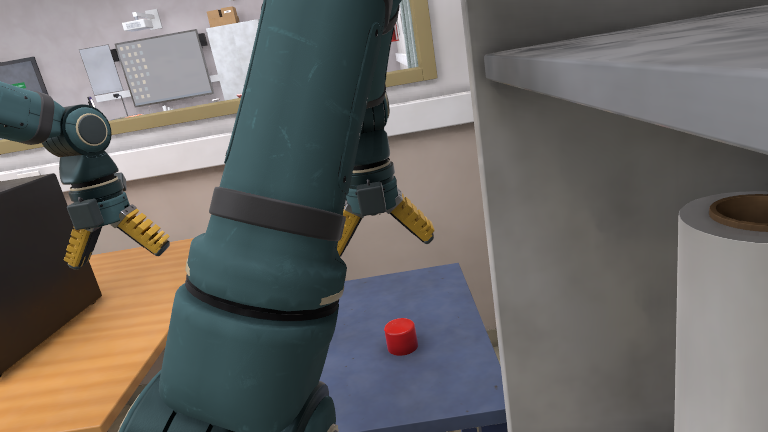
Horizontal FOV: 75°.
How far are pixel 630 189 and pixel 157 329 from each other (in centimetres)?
115.1

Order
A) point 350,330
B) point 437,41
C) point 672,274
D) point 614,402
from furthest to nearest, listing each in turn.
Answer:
point 437,41 > point 350,330 > point 614,402 > point 672,274

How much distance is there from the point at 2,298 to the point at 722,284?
139.3 cm

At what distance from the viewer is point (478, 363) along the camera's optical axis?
0.97 m

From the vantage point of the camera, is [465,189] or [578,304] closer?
[578,304]

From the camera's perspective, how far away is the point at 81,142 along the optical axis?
2.223 ft

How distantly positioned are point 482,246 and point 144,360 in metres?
1.35

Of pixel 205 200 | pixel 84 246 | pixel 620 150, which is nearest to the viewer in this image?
pixel 620 150

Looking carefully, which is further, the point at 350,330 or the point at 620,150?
the point at 350,330

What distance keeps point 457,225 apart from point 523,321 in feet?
5.15

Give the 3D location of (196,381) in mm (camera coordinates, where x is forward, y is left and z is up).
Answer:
(257, 95, -84)

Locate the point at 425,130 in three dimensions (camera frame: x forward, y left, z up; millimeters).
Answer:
(1920, -158, 325)

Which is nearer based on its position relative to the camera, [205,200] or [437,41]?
[437,41]

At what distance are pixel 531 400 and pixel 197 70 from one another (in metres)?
9.08

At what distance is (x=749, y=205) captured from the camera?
354mm

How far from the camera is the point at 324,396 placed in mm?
329

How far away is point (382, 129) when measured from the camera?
0.64 metres

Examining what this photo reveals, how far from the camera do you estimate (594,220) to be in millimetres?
453

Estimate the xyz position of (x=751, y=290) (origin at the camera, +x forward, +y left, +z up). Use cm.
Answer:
(30.6, -22.3, -4.5)

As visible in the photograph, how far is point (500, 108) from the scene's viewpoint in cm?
42.0

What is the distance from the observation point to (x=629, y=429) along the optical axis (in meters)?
0.53

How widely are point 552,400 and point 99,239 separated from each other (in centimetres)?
200.4

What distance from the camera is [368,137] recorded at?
630mm
